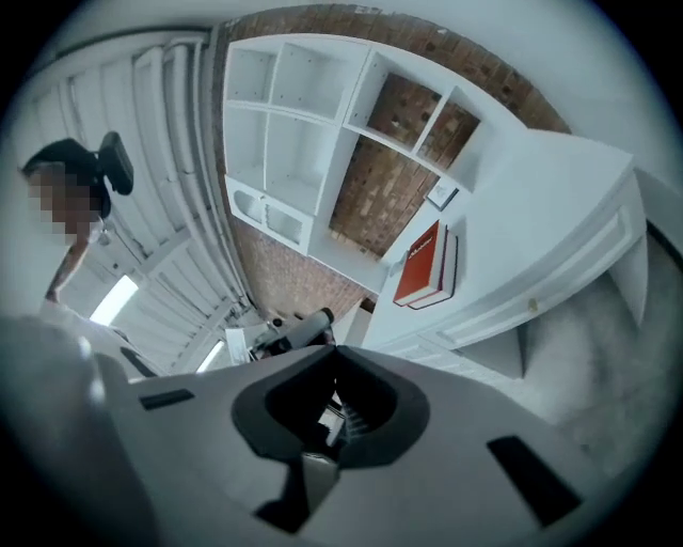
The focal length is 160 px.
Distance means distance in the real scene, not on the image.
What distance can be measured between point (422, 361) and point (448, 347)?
0.205 meters

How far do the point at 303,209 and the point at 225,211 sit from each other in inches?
57.27

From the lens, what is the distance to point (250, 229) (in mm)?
1635

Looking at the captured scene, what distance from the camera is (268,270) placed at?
6.944 feet

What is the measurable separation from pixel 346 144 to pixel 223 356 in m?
5.218

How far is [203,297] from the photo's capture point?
2.319 metres

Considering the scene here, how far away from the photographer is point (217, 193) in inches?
54.61

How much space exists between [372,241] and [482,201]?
764 mm

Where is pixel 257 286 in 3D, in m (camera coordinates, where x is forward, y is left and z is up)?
(2.776, 1.494, -0.354)

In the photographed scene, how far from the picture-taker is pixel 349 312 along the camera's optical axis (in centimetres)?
184.9

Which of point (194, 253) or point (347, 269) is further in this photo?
point (194, 253)

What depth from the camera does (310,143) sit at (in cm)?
73.2

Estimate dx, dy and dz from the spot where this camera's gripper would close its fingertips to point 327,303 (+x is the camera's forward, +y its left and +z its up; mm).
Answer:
(1926, 144, -413)

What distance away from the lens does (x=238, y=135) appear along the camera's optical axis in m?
0.657

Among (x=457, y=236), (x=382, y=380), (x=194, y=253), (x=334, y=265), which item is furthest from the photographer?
(x=194, y=253)

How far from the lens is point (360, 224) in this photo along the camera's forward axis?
1.054 metres

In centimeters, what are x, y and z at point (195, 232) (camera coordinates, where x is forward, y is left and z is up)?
(132.4, 147.8, 36.4)

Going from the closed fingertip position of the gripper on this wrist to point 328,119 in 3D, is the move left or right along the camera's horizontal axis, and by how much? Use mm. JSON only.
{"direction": "left", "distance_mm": 30}

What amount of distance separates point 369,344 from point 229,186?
1.183m

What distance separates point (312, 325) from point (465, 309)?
0.326 meters

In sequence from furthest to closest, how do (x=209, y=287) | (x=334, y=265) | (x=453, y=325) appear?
(x=209, y=287)
(x=334, y=265)
(x=453, y=325)

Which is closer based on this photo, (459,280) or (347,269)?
(459,280)

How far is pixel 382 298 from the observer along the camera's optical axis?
2.888 ft

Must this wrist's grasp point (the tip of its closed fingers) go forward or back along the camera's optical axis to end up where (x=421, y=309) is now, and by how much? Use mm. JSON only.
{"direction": "forward", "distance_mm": 347}

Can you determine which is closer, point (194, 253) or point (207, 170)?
point (207, 170)

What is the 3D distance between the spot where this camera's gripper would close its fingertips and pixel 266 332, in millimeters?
185

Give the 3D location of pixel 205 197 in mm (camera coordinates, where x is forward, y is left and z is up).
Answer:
(1285, 1357, 717)
